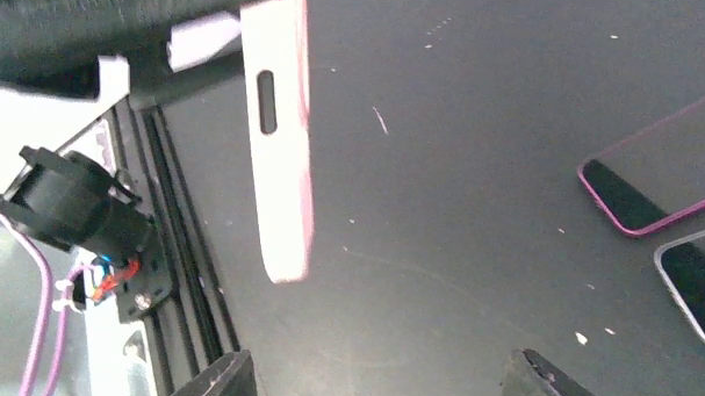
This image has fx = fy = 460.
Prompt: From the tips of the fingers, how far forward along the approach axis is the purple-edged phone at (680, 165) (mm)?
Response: Roughly 233 millimeters

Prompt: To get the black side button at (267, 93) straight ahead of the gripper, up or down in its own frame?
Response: Up

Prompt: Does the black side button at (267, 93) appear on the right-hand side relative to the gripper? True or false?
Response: False

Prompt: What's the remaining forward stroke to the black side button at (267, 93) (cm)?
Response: Roughly 5.3 centimeters

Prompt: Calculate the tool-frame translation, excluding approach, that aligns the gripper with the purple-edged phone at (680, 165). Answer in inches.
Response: 8.4 inches right, then 1.4 inches down

